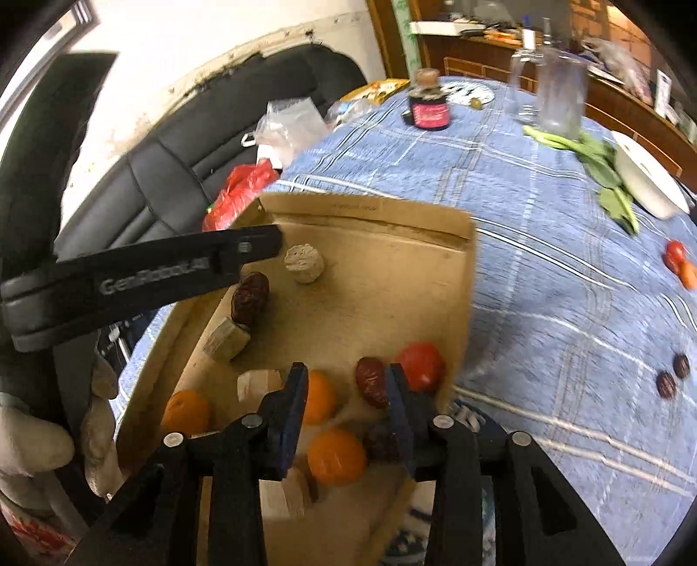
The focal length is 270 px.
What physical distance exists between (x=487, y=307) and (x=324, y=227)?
161mm

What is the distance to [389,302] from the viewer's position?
0.194 meters

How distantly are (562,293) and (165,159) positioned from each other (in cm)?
109.6

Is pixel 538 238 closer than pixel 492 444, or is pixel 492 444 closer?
pixel 492 444

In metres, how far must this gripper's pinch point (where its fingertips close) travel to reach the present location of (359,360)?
0.036

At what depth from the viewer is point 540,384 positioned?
0.137 meters

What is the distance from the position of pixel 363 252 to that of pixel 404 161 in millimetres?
146

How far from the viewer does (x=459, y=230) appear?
183 millimetres

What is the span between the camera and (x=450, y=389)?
12.4 cm

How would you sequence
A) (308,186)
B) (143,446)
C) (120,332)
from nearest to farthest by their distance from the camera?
(143,446) < (308,186) < (120,332)

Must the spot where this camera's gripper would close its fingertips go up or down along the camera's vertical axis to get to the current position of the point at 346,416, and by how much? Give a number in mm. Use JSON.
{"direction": "down", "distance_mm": 37}

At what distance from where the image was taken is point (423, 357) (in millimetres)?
144

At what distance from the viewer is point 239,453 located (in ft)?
0.201

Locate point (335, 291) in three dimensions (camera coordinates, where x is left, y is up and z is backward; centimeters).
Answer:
(0.7, 0.7, -20.9)

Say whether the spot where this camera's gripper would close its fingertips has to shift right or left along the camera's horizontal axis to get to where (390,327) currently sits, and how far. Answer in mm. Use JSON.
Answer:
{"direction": "right", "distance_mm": 31}

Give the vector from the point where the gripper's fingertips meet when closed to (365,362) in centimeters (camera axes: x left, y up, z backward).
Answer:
(-1.2, -0.1, -3.1)

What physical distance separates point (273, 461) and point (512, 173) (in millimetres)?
327

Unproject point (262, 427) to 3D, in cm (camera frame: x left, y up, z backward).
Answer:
(2.6, -3.9, -7.4)

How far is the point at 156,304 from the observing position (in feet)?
0.198

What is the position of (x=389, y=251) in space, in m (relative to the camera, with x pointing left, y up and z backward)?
(-0.037, 0.040, -0.216)

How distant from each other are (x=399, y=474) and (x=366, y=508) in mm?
30

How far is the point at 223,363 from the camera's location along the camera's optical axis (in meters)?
0.197

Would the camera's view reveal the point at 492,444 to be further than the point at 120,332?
No

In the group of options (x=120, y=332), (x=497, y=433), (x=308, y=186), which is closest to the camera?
(x=497, y=433)

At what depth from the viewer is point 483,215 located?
21.6 centimetres

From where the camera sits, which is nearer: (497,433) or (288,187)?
(497,433)

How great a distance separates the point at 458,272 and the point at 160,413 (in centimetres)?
27.9
